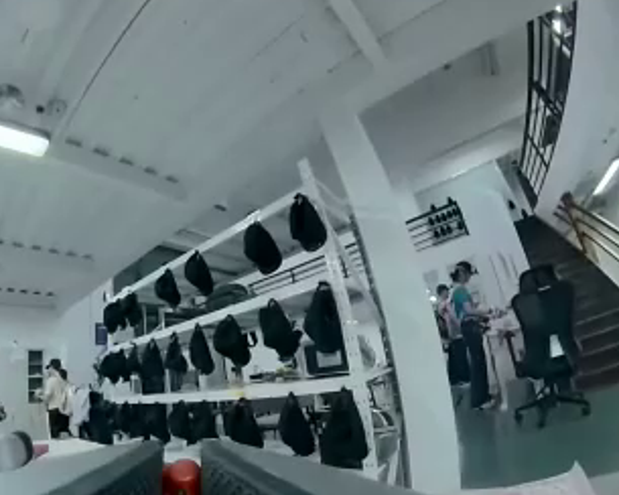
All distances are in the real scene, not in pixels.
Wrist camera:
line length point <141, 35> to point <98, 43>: 0.25m
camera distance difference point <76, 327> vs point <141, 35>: 2.19m
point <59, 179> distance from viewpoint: 2.08m
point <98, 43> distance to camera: 1.34m
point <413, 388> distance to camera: 1.51m
